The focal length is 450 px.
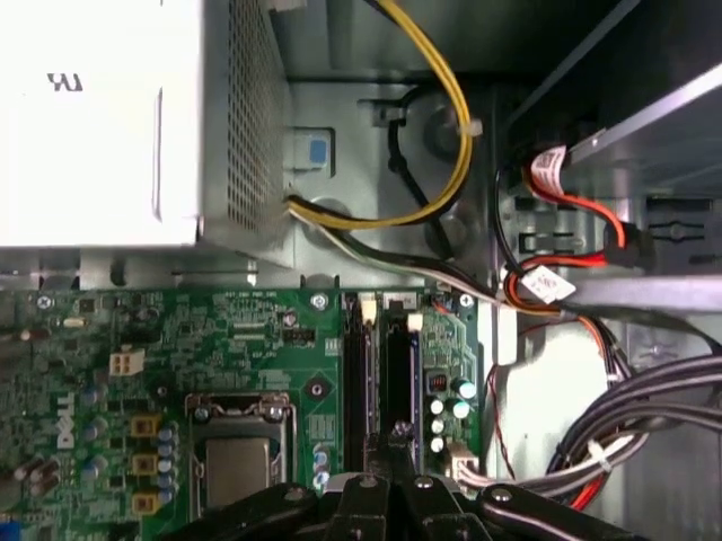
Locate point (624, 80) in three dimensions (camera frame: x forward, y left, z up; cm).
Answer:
(13.6, -8.1, 6.0)

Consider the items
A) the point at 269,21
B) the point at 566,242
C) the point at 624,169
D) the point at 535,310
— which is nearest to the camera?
the point at 269,21

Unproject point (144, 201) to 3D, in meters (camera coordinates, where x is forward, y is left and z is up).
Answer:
(0.079, 0.038, 0.013)

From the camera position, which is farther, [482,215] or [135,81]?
[482,215]

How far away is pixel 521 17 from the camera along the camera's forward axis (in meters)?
0.171

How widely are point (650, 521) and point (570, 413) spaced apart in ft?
0.249

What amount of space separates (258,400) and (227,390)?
1.7cm

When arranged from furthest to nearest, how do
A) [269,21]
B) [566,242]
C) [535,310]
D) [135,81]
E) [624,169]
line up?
[566,242] → [535,310] → [624,169] → [269,21] → [135,81]

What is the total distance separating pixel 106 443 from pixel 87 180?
18.5cm

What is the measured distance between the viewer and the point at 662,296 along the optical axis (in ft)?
0.363

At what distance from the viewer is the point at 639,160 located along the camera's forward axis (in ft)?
0.537

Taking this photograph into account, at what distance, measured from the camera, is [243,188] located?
0.379 ft

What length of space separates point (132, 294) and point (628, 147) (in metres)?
0.219

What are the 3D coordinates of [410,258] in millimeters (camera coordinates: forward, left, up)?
(222, -25, 9)

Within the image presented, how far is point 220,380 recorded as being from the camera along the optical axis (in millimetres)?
219

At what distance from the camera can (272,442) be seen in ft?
0.703

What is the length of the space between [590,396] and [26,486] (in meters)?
0.291

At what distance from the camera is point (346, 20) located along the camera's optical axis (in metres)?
0.176

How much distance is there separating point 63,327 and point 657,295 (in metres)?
0.244

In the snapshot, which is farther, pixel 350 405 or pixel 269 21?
pixel 350 405

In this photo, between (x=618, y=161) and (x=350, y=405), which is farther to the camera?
(x=350, y=405)

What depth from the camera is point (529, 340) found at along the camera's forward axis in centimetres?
24.1

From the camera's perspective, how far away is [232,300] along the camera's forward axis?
220 millimetres
